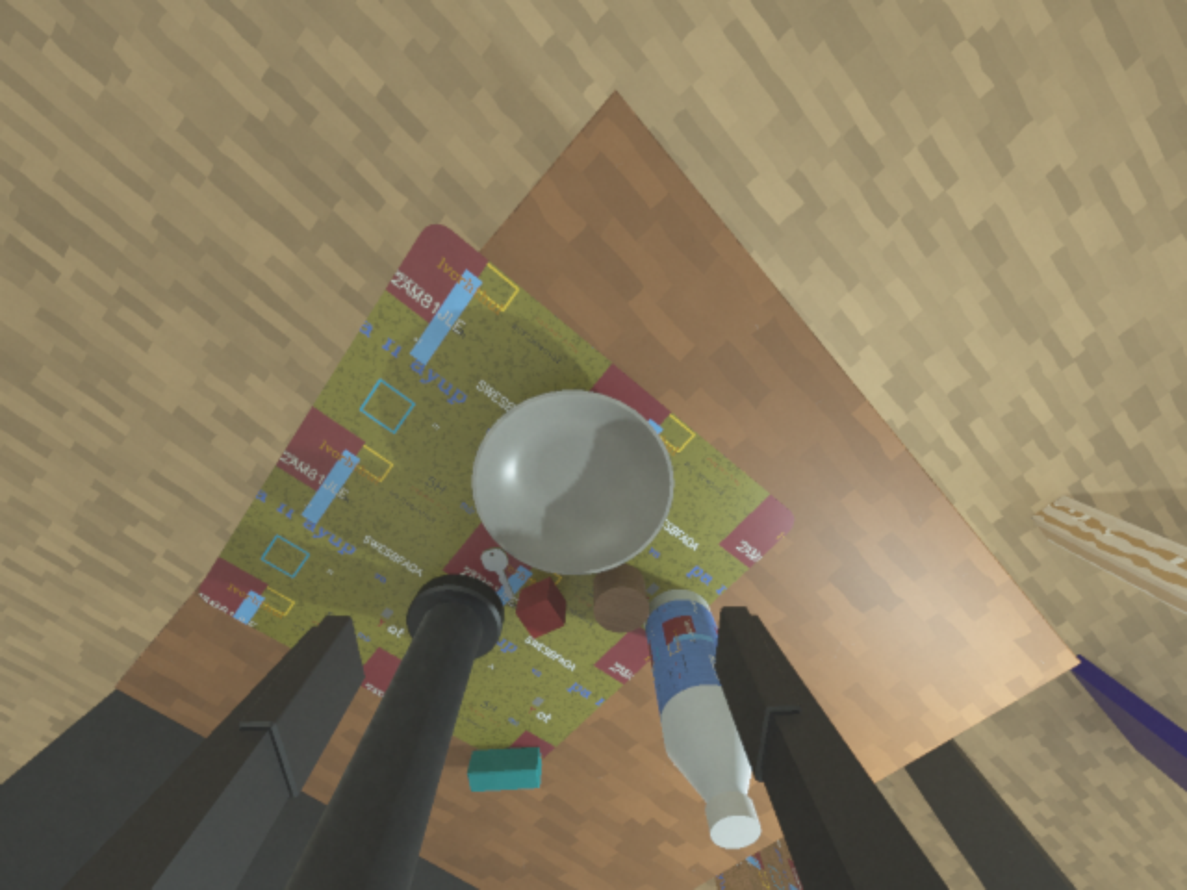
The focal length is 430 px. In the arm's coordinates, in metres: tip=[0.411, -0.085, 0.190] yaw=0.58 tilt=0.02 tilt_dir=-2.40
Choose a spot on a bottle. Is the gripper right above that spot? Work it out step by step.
Bottle: pixel (700, 714)
Where the gripper would land: (574, 397)
Gap right in the picture ≈ 0.087 m
Gap up in the picture ≈ -0.199 m
Picture right, in the arm's axes = (cos(yaw), sin(yaw)) = (cos(0.58), sin(0.58)) = (0.836, 0.548)
Picture up, in the arm's axes = (-sin(yaw), cos(yaw)) = (-0.548, 0.836)
Move = gap right × picture right + gap up × picture up = 0.087 × (0.836, 0.548) + (-0.199) × (-0.548, 0.836) = (0.182, -0.119) m
New position = tip + move = (0.411, -0.085) + (0.182, -0.119) = (0.593, -0.204) m
Length of the move = √(0.182² + (-0.119)²) = 0.217 m
Lined up (within 0.02 m)? 0.217 ≥ 0.02, so no
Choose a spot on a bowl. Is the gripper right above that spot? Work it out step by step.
Bowl: pixel (572, 483)
Where the gripper would land: (574, 397)
Gap right in the picture ≈ -0.004 m
Gap up in the picture ≈ -0.081 m
Picture right, in the arm's axes = (cos(yaw), sin(yaw)) = (cos(0.58), sin(0.58)) = (0.836, 0.548)
Picture up, in the arm's axes = (-sin(yaw), cos(yaw)) = (-0.548, 0.836)
Move = gap right × picture right + gap up × picture up = -0.004 × (0.836, 0.548) + (-0.081) × (-0.548, 0.836) = (0.041, -0.070) m
New position = tip + move = (0.411, -0.085) + (0.041, -0.070) = (0.452, -0.155) m
Length of the move = √(0.041² + (-0.070)²) = 0.081 m
Lined up (within 0.02 m)? 0.081 ≥ 0.02, so no
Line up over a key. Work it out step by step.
Key: pixel (497, 566)
Where the gripper would land: (574, 397)
Gap right in the picture ≈ -0.075 m
Gap up in the picture ≈ -0.166 m
Picture right, in the arm's axes = (cos(yaw), sin(yaw)) = (cos(0.58), sin(0.58)) = (0.836, 0.548)
Picture up, in the arm's axes = (-sin(yaw), cos(yaw)) = (-0.548, 0.836)
Move = gap right × picture right + gap up × picture up = -0.075 × (0.836, 0.548) + (-0.166) × (-0.548, 0.836) = (0.028, -0.180) m
New position = tip + move = (0.411, -0.085) + (0.028, -0.180) = (0.439, -0.265) m
Length of the move = √(0.028² + (-0.180)²) = 0.182 m
Already lined up (within 0.02 m)? 0.182 ≥ 0.02, so no
